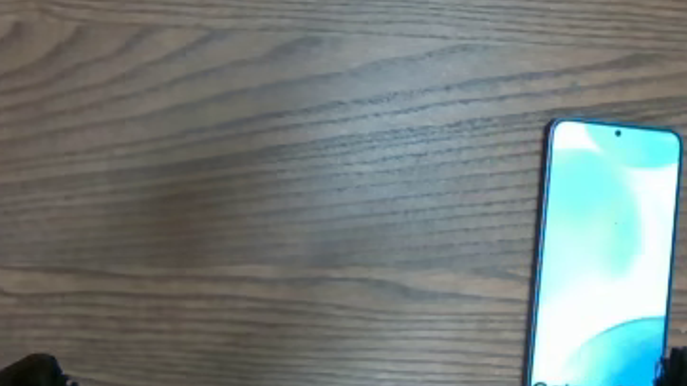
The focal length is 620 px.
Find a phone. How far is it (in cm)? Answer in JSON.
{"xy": [606, 234], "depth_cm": 33.0}
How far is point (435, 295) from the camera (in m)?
0.328
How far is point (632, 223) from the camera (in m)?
0.331
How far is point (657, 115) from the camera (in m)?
0.343
